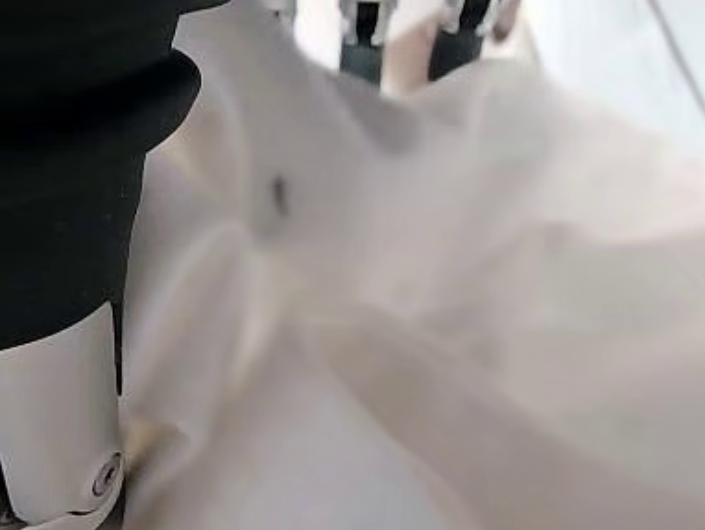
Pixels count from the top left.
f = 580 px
Q1. What's the additional depth of the spot at pixel column 685, row 420 compared with the spot at pixel column 144, row 13, in cm?
A1. ~7.4 centimetres.

Q2. What's the additional depth of the spot at pixel column 240, row 30 compared with the spot at pixel column 56, row 255, in cm?
A2. ~6.3 centimetres.

Q3. What's the additional depth of the spot at pixel column 253, row 47 compared with the spot at pixel column 109, row 300, in cm?
A3. ~5.7 centimetres.

Q4. In three-dimensional space, how far apart are the spot at pixel column 109, row 300 and the spot at pixel column 56, row 255, in cm?
A4. ~1.0 centimetres.

Q5. Please verify whether the lens is less than 3.4 centimetres from the spot at pixel column 83, row 527.
A5. No.

Q6. How far do you reckon the spot at pixel column 253, row 47 is from the spot at pixel column 144, row 13, in cm?
A6. ~7.7 centimetres.

Q7. How far is the spot at pixel column 240, row 30 located from the spot at pixel column 685, row 420, in cm?
A7. ~11.9 centimetres.

